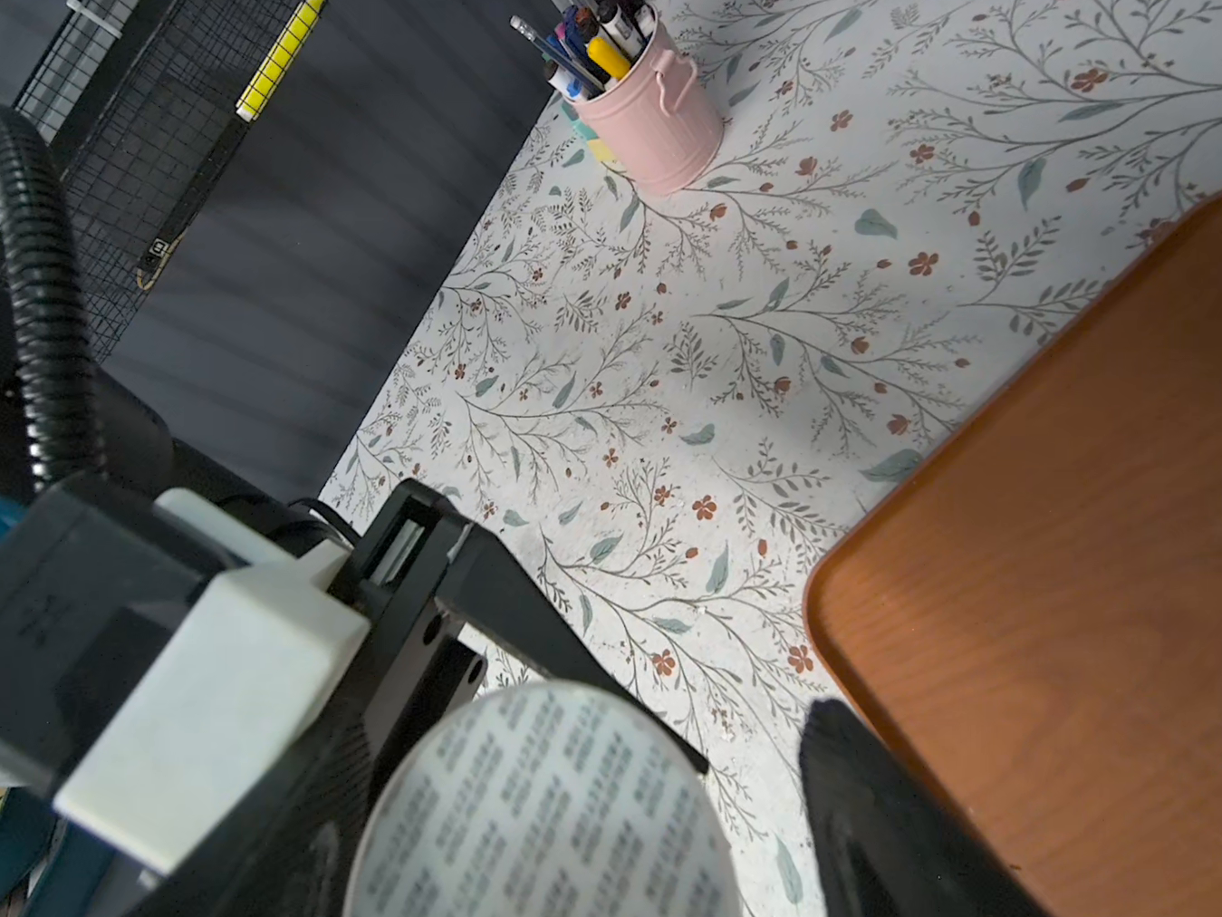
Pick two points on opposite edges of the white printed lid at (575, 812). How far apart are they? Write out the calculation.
Actual size ≈ 4.9 cm
Endpoints: (373, 812), (715, 812)
Size in pixels = 715 - 373 = 342 px
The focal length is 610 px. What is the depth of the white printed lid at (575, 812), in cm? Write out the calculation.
Depth = focal length * actual size / size in pixels = 610 * 4.9 / 342 = 8.7 cm
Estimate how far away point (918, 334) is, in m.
0.368
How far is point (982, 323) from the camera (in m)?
0.347
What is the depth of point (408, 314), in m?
0.783
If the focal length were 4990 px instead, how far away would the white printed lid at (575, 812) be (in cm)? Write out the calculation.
Depth = focal length * actual size / size in pixels = 4990 * 4.9 / 342 = 71.5 cm
